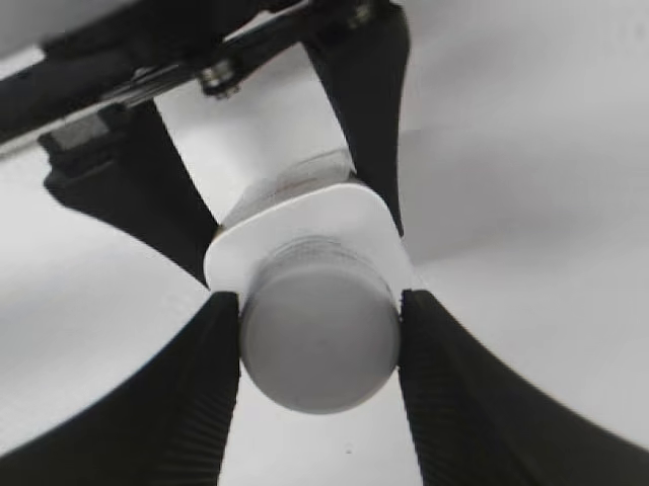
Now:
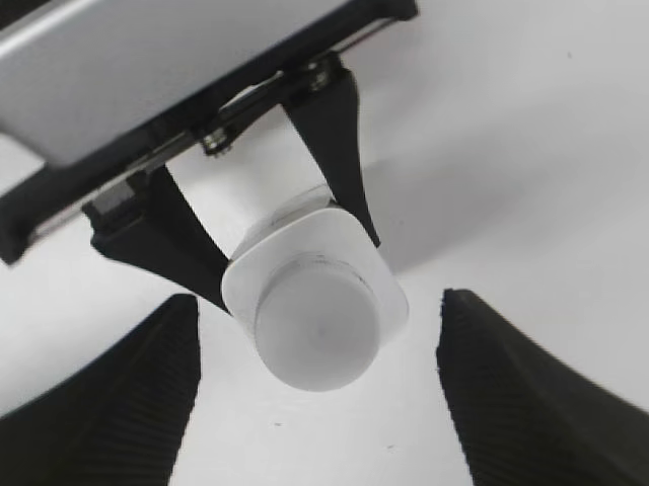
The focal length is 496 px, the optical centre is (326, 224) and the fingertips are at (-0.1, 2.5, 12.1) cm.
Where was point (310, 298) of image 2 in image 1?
[313, 298]
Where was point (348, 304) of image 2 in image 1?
[360, 311]
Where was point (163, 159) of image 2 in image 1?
[150, 93]
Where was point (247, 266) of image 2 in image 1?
[239, 242]
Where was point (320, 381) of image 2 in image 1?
[315, 401]
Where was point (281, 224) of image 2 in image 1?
[289, 194]
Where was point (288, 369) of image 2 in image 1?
[277, 380]
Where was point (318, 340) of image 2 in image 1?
[318, 353]
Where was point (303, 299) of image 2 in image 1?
[305, 297]
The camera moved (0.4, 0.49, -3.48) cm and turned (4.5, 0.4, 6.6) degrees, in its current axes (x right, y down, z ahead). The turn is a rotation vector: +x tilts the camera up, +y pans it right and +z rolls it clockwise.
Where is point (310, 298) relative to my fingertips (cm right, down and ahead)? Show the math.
Match in image 1: (313, 298)
Lens distortion: small
Without the rotation = (313, 298) rotated by (-4.5, -0.4, -6.6) degrees = (320, 340)
Disparity in y = 340 - 298 = 42 px
Pixels from centre = 340 - 224 = 116 px
Depth = (focal length * move down - pixels from centre * move ahead) / disparity = (496 * 0.49 - 116 * (-3.48)) / 42 = (243.04 - (-403.68)) / 42 = 646.72 / 42 = 15.4 cm
Right of the camera = (x - centre x) * depth / focal length = (310 - 326) * 15.4 / 496 = -0.5 cm
Down from the camera = (y - centre y) * depth / focal length = (298 - 224) * 15.4 / 496 = 2.3 cm
Offset = (right, down, depth) - fingertips = (-0.5, 2.3, 15.4) - (-0.1, 2.5, 12.1) = (-0.4, -0.2, 3.3) cm
Between the fingers? no
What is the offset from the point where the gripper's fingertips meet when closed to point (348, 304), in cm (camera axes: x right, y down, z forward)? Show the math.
Match in image 1: (360, 311)
Lens distortion: small
Without the rotation = (360, 311) rotated by (-4.5, -0.4, -6.6) degrees = (369, 347)
Disparity in y = 347 - 304 = 43 px
Pixels from centre = 347 - 224 = 123 px
Depth = (focal length * move down - pixels from centre * move ahead) / disparity = (496 * 0.49 - 123 * (-3.48)) / 43 = (243.04 - (-428.04)) / 43 = 671.08 / 43 = 15.6 cm
Right of the camera = (x - centre x) * depth / focal length = (348 - 326) * 15.6 / 496 = 0.7 cm
Down from the camera = (y - centre y) * depth / focal length = (304 - 224) * 15.6 / 496 = 2.5 cm
Offset = (right, down, depth) - fingertips = (0.7, 2.5, 15.6) - (-0.1, 2.5, 12.1) = (0.8, 0.0, 3.5) cm
Between the fingers? no
